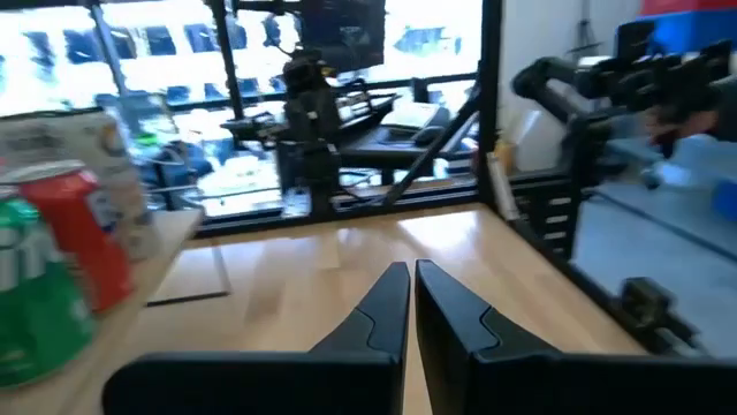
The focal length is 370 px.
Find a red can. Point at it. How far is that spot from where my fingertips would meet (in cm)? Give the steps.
Where the fingertips would meet: pixel (406, 276), depth ≈ 11.0 cm
Red can: pixel (60, 186), depth ≈ 27.3 cm
Forward = object depth - fingertip depth = 27.3 - 11.0 = 16.3 cm
Right of the fingertips ≈ -24.1 cm
Down from the fingertips ≈ -3.8 cm
Straight-line distance = √(forward² + right² + down²) = √(16.3² + (-24.1)² + (-3.8)²) = 29.3 cm
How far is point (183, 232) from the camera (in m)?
0.458
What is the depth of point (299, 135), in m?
0.544
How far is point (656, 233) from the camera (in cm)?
224.1
